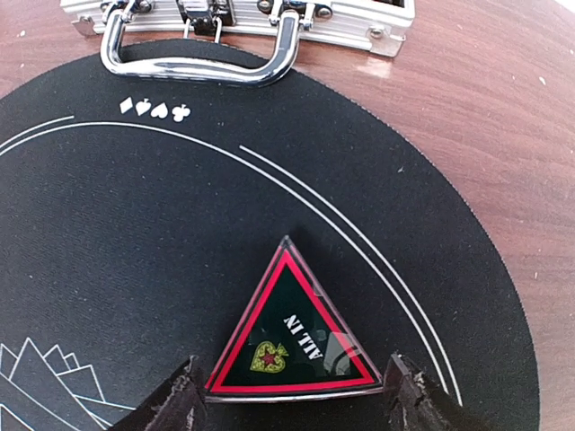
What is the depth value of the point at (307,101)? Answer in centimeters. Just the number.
13.1

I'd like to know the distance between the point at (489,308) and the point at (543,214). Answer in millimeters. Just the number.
63

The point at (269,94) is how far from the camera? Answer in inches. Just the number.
5.2

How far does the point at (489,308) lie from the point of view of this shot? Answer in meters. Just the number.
0.109

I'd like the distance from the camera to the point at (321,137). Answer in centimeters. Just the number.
12.7

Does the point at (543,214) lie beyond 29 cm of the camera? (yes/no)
no

